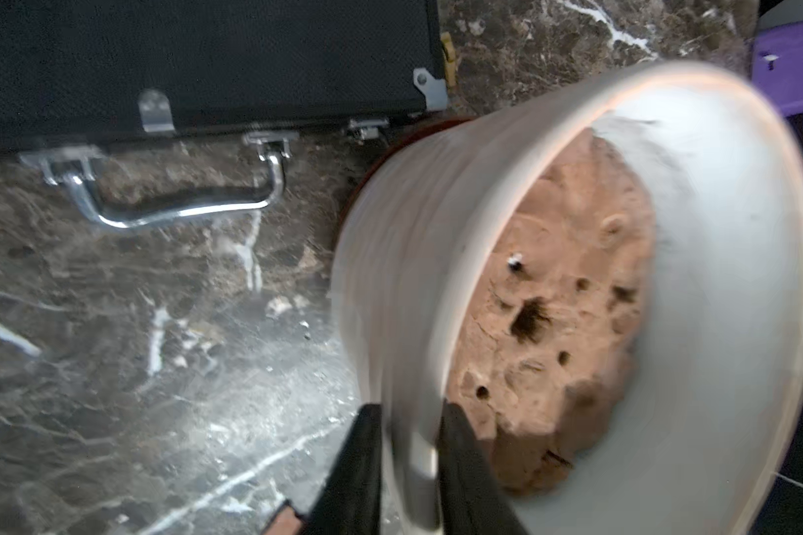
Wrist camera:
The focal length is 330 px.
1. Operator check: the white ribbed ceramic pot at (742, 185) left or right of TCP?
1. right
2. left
1
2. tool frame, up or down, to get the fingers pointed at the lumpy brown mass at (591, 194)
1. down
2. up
2
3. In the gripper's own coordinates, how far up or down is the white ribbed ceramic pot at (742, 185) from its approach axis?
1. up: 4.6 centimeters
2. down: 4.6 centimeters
1
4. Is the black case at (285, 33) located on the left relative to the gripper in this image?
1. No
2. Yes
2
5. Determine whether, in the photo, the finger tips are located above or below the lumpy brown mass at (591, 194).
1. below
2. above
1
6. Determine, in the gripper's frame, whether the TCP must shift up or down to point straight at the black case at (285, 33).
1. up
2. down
1
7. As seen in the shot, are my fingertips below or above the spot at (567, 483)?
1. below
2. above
2
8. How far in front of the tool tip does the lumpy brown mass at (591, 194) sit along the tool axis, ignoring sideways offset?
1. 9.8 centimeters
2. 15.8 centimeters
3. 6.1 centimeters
3
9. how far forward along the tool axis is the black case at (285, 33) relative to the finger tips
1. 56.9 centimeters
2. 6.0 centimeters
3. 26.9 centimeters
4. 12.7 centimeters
4
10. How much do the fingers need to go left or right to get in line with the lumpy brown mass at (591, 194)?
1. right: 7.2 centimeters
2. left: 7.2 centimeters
1
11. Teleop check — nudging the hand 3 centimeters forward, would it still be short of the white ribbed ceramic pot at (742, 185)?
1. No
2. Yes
2
